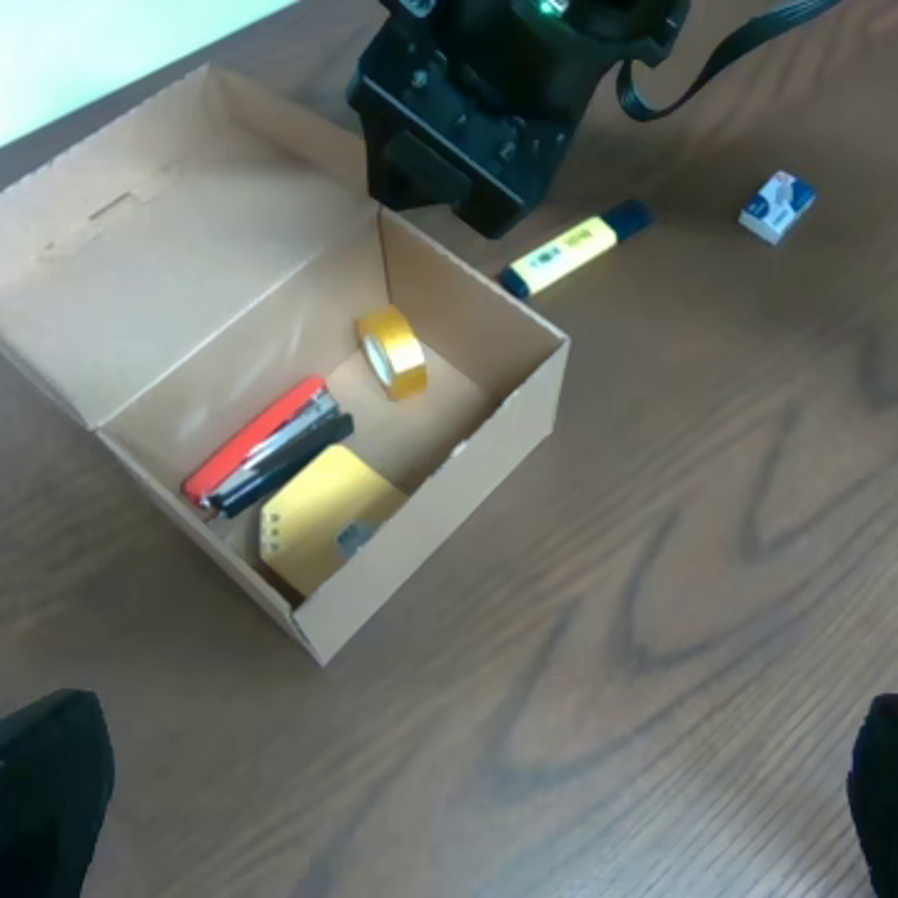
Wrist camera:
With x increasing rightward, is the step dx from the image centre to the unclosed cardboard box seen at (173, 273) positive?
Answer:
no
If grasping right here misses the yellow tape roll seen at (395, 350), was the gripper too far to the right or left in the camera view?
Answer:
right
